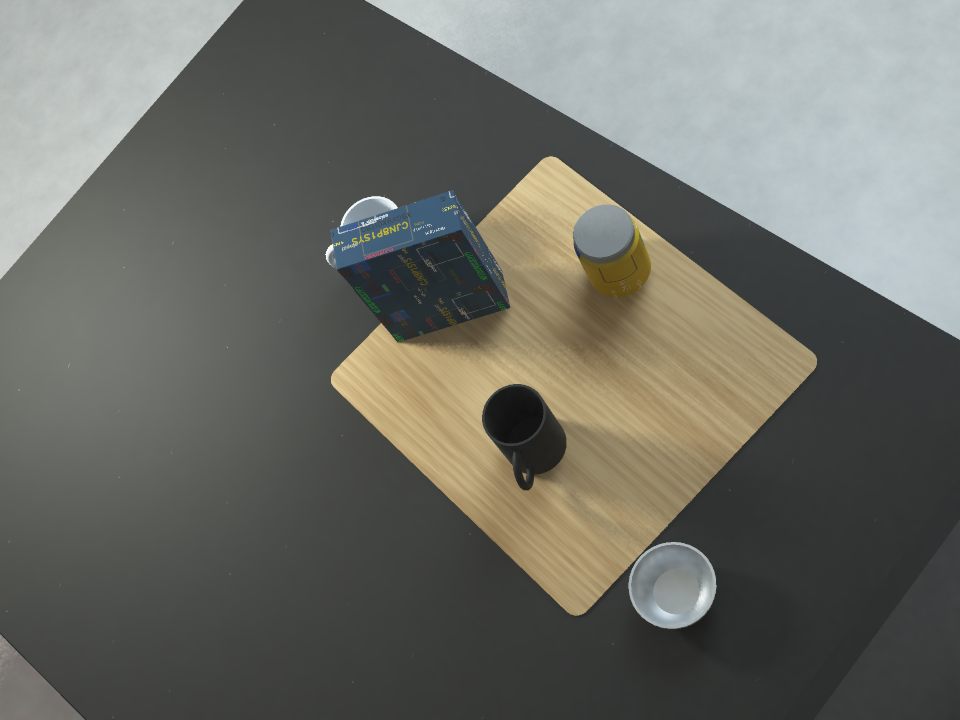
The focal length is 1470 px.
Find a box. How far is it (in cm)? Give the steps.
Pixel: (420, 267)
Endpoints: (354, 290), (487, 247)
Apparent span = √((487 - 354)² + (290 - 247)²) = 140 px
Physical span ≈ 17.5 cm
Distance from the camera = focal length · physical span / apparent span = 1470 · 17.5 / 140 = 183.8 cm
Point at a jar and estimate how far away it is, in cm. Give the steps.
Pixel: (611, 250)
Endpoints: (593, 207), (628, 294)
Apparent span = √((628 - 593)² + (294 - 207)²) = 94 px
Physical span ≈ 12.4 cm
Distance from the camera = focal length · physical span / apparent span = 1470 · 12.4 / 94 = 193.9 cm
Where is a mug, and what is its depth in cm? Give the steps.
Pixel: (517, 424)
Endpoints: (499, 389), (548, 470)
Apparent span = √((548 - 499)² + (470 - 389)²) = 95 px
Physical span ≈ 12.2 cm
Distance from the camera = focal length · physical span / apparent span = 1470 · 12.2 / 95 = 188.8 cm
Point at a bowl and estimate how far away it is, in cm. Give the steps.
Pixel: (672, 585)
Endpoints: (629, 585), (715, 585)
Apparent span = 715 - 629 = 86 px
Physical span ≈ 9.9 cm
Distance from the camera = focal length · physical span / apparent span = 1470 · 9.9 / 86 = 169.2 cm
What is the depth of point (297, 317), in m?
2.018
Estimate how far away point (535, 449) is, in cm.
175.8
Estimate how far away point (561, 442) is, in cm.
180.9
